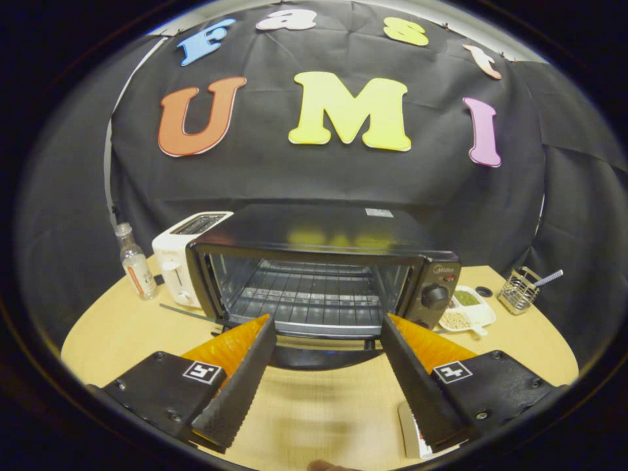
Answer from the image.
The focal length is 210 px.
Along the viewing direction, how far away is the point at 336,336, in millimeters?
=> Around 275 mm.
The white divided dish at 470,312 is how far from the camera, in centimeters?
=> That's 31.1 cm.
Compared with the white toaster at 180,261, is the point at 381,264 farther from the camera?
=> No
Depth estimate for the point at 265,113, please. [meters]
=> Around 0.477 m.
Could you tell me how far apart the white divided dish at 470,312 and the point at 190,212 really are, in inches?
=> Estimated: 30.6 in.
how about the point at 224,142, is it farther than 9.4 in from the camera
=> Yes
